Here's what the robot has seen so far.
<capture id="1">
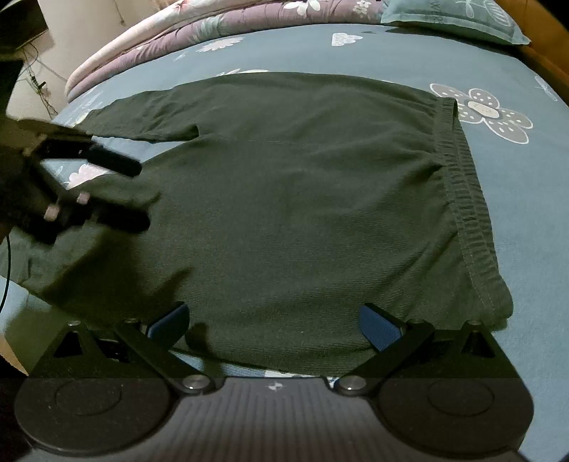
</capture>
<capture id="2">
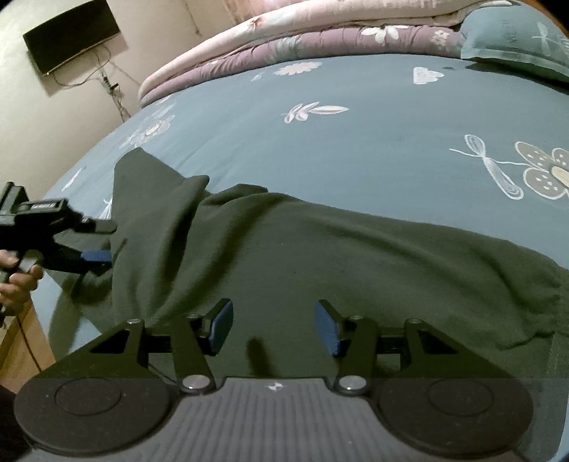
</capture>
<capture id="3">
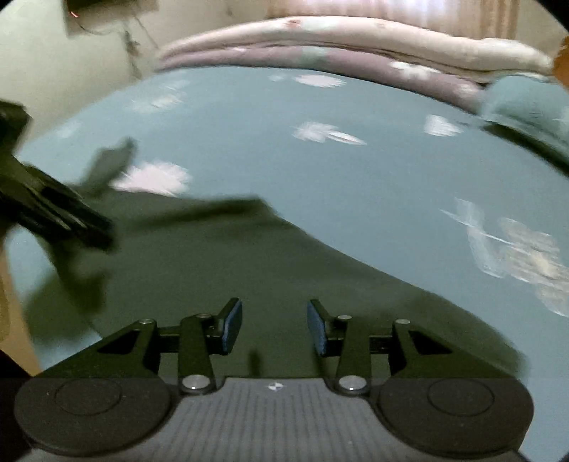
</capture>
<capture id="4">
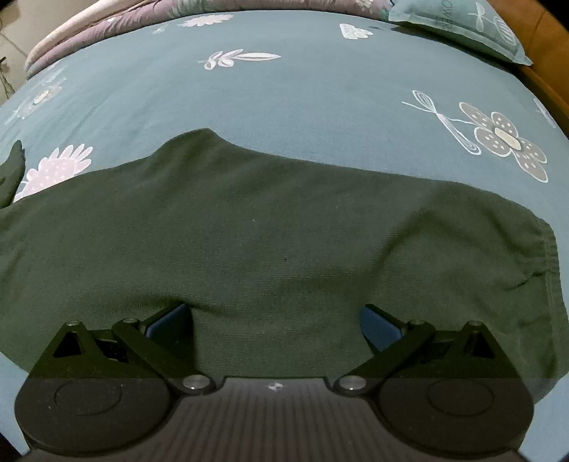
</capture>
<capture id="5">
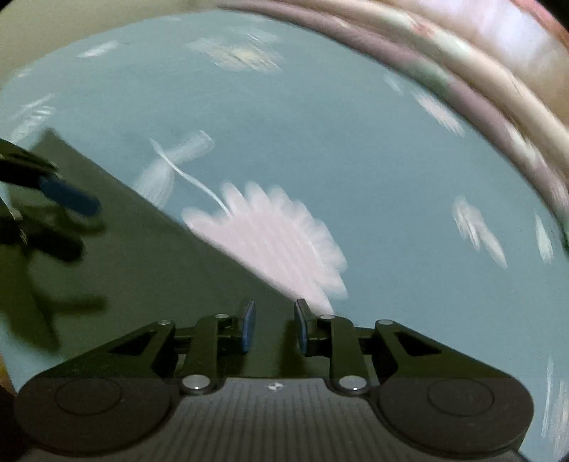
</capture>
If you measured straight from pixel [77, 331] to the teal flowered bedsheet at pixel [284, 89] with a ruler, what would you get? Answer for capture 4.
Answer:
29.0cm.
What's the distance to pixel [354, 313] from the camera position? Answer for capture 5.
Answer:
21.4cm.
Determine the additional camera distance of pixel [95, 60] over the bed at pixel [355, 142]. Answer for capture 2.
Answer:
105.5cm.
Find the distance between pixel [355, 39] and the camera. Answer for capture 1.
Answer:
44.5cm.
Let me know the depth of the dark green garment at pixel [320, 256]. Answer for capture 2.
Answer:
16.7cm.
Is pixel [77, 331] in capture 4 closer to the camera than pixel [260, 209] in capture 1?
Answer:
Yes.
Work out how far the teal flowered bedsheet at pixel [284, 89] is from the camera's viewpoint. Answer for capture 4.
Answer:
25.9cm.
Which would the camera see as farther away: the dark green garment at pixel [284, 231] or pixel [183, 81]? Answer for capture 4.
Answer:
Pixel [183, 81].
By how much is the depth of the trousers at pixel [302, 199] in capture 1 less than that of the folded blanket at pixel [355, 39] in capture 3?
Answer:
45.1cm.
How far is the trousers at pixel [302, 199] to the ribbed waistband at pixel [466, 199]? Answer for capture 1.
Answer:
12.7cm.
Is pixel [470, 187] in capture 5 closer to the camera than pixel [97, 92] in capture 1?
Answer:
Yes.
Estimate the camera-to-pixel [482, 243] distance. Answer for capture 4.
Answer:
14.5cm.
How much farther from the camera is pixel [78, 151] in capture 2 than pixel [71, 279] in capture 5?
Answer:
132.3cm.
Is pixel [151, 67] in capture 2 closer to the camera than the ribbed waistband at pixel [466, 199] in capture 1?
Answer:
No.
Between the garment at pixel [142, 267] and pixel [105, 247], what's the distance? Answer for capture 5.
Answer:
4.4cm.
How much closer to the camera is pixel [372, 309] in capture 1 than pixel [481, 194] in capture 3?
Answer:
19.3cm.
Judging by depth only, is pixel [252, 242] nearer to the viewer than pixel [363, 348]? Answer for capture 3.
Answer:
No.
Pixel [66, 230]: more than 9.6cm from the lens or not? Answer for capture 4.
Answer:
Yes.
